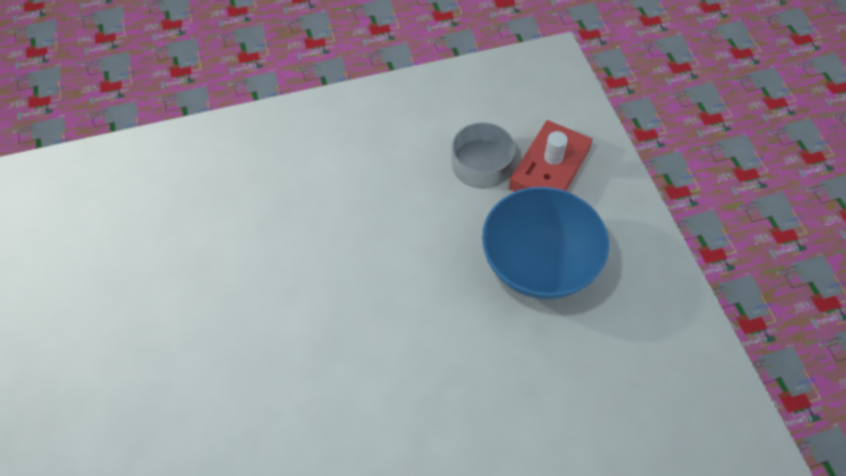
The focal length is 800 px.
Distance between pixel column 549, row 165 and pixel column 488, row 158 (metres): 0.079m
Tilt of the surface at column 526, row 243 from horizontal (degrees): 5°
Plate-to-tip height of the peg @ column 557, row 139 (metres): 0.036m
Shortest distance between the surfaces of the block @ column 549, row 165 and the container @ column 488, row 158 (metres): 0.008m
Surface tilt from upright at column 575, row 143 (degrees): 90°
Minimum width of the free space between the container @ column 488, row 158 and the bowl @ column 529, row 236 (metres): 0.049m
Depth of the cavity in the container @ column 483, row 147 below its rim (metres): 0.031m
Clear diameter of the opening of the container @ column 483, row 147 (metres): 0.072m
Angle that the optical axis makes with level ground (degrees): 59°
